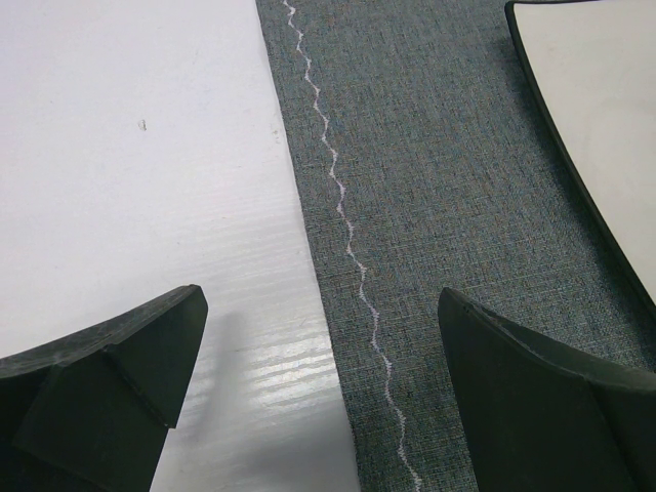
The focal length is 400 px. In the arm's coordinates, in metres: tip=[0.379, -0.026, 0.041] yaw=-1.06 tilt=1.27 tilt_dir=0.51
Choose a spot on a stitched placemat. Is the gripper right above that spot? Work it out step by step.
Stitched placemat: at (434, 181)
Where the gripper would land: (322, 313)
Gap right in the picture ~ 0.056 m
Gap up in the picture ~ 0.069 m
Picture right, in the arm's axes = (cos(yaw), sin(yaw)) = (cos(-1.06), sin(-1.06)) = (0.489, -0.872)
Picture up, in the arm's axes = (-sin(yaw), cos(yaw)) = (0.872, 0.489)
Move = gap right * picture right + gap up * picture up = 0.056 * (0.489, -0.872) + 0.069 * (0.872, 0.489) = (0.088, -0.015) m
New position = tip + move = (0.379, -0.026) + (0.088, -0.015) = (0.467, -0.041) m
Distance to move = sqrt(0.088**2 + (-0.015)**2) = 0.089 m
Lined up (within 0.02 m)? 0.089 >= 0.02, so no
